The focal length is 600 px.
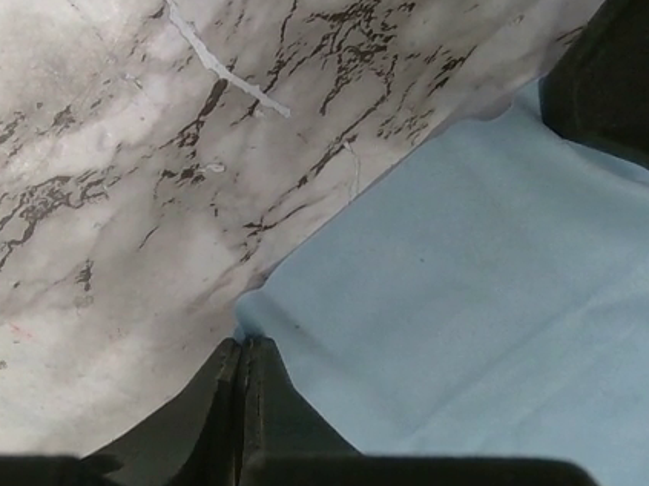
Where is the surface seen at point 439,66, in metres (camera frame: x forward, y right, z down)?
(0.134, 0.024, -0.038)

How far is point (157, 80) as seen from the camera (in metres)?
0.12

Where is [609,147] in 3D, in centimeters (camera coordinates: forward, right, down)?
(12.2, 5.5, -1.8)

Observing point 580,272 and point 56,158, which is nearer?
point 56,158

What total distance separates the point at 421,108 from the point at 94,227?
0.255ft

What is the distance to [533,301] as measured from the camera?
0.512ft

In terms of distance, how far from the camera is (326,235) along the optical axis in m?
0.14

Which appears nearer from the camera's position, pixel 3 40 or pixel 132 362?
pixel 3 40

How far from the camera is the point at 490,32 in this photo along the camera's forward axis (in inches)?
5.24

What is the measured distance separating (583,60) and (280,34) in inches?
2.33

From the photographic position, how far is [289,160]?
135 millimetres

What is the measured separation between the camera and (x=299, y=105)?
0.431ft

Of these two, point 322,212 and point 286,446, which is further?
point 322,212

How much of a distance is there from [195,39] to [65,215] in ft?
0.16

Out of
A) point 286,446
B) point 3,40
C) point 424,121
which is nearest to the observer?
point 286,446

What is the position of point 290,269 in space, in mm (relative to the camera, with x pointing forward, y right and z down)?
(144, -8, 6)

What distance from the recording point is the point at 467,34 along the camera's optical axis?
13.2 centimetres

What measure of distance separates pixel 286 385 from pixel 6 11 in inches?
3.57

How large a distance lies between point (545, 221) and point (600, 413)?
0.209 ft

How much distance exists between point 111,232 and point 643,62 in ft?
0.36

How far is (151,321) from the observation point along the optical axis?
143mm

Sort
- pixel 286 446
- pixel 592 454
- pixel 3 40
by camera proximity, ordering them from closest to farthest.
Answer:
pixel 286 446 → pixel 3 40 → pixel 592 454

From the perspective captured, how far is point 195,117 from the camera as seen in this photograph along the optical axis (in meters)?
0.13
